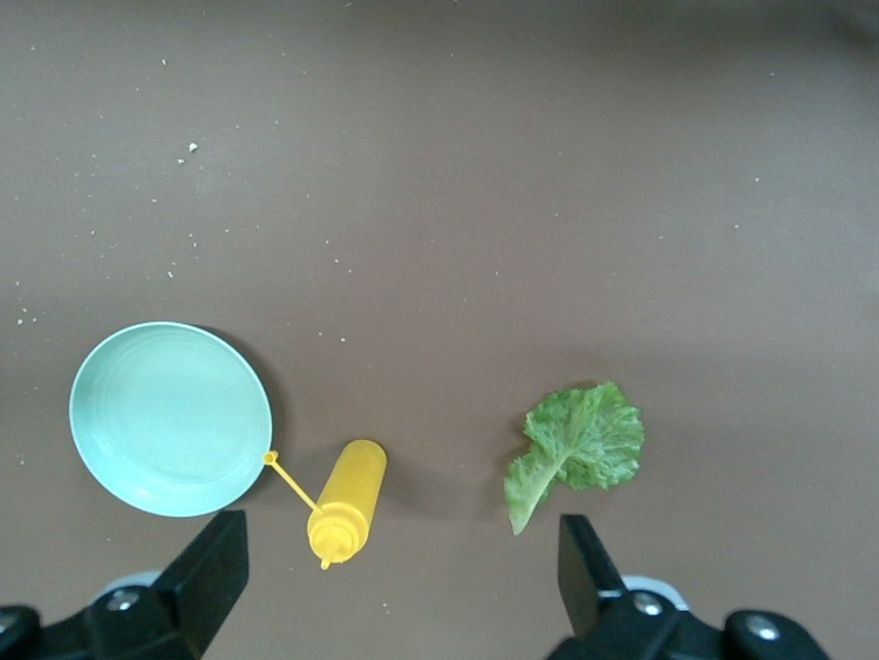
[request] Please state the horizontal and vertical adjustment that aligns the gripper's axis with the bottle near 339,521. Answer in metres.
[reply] left 0.06, down 0.11
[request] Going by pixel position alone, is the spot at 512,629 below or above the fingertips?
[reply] Below
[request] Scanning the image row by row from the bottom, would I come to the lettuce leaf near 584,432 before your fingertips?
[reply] Nope
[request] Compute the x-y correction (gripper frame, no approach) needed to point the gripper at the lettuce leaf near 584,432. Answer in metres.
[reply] right 0.15, down 0.08
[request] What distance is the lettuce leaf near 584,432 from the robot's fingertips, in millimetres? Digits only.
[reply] 389
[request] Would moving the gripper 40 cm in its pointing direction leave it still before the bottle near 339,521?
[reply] Nope
